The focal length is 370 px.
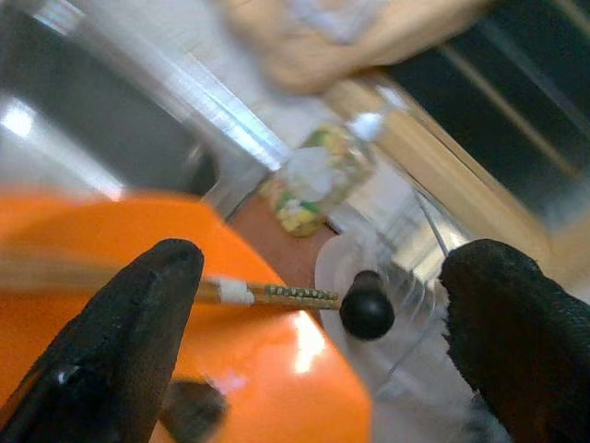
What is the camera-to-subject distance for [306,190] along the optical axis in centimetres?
39.0

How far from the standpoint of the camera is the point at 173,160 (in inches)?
17.13

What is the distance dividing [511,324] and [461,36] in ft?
1.723

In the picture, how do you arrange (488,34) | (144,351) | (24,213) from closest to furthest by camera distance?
(144,351), (24,213), (488,34)

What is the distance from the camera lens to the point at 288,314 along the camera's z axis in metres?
0.217

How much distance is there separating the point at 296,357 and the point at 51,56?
43.5cm

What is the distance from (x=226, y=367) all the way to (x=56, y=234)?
0.361 ft

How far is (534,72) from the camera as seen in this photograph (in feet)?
1.640

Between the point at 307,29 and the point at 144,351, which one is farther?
the point at 307,29

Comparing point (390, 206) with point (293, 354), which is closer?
point (293, 354)

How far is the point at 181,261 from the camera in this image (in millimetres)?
86

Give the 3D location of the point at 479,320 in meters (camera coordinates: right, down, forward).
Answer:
(0.041, 0.023, 0.081)

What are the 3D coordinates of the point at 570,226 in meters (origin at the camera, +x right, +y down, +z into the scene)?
(0.397, 0.012, 0.532)

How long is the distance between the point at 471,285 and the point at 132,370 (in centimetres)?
7.2

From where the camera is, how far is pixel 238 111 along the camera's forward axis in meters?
0.494

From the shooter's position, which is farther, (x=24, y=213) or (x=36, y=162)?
(x=36, y=162)

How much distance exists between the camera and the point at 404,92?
51.7 centimetres

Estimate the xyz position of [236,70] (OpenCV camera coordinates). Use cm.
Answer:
(-7.6, -19.2, 48.2)

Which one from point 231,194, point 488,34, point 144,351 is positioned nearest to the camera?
point 144,351

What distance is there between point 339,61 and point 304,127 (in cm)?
9.4

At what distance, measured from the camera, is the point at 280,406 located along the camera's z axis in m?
0.192

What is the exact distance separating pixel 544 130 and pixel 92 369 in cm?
62.0

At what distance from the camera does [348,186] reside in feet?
1.269
